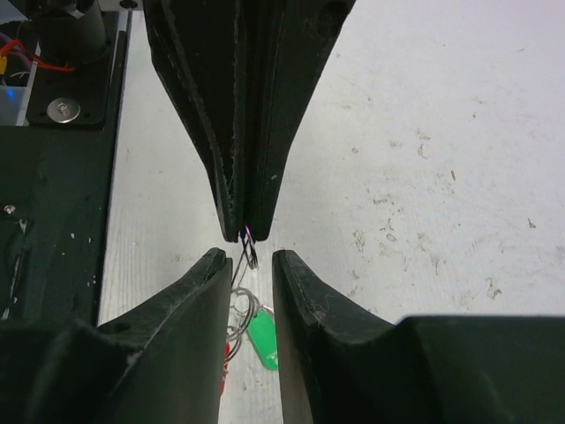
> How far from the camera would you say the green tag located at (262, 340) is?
12.1 inches.
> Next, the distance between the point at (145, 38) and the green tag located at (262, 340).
13.8 inches.
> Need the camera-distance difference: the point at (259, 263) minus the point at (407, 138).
-3.8 inches.
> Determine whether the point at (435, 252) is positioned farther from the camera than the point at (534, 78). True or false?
False.
